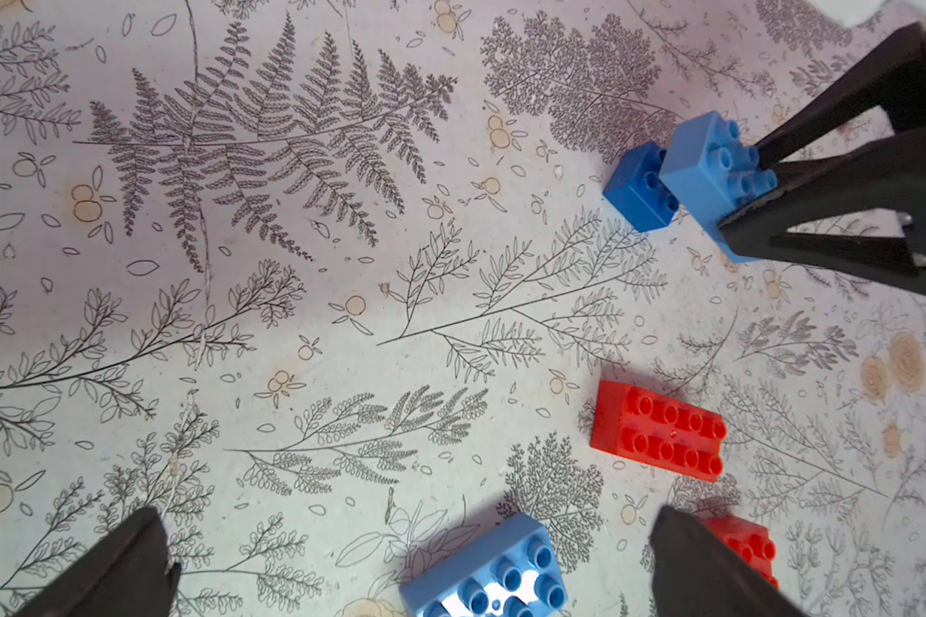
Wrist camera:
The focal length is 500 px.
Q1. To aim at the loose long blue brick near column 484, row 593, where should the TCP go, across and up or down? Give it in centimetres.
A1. Right by 2.6cm and down by 11.4cm.

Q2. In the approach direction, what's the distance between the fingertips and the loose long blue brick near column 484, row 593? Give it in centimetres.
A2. Approx. 5.5cm.

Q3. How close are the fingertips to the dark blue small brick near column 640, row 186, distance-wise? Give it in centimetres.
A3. Approx. 21.1cm.

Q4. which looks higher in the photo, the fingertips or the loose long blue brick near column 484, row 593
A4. The fingertips.

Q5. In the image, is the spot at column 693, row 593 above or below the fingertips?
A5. Below.

